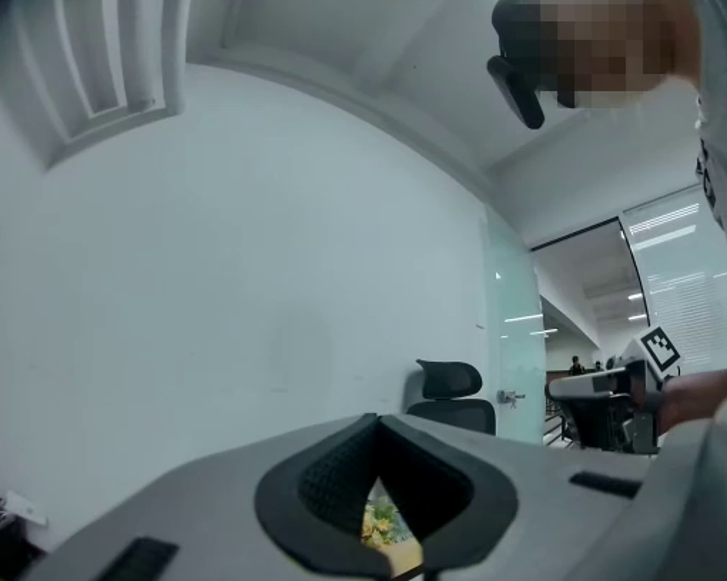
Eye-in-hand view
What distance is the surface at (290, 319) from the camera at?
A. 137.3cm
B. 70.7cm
B
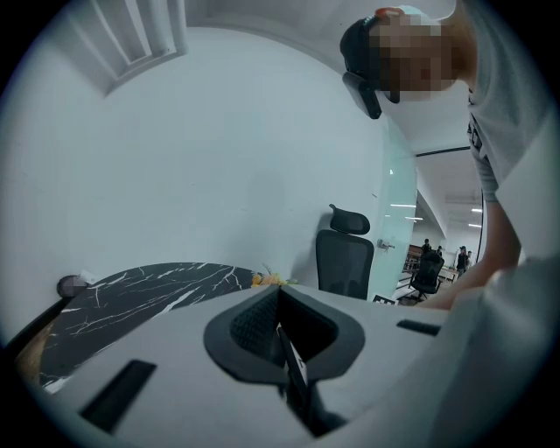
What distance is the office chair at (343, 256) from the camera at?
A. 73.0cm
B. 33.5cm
A
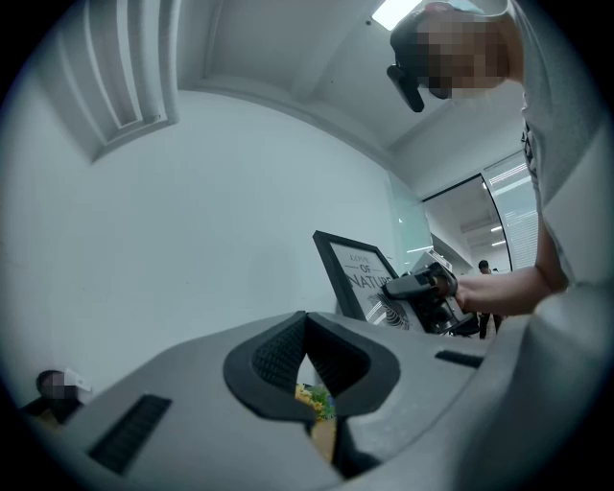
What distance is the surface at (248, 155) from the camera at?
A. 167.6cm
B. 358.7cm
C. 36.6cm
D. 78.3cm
D
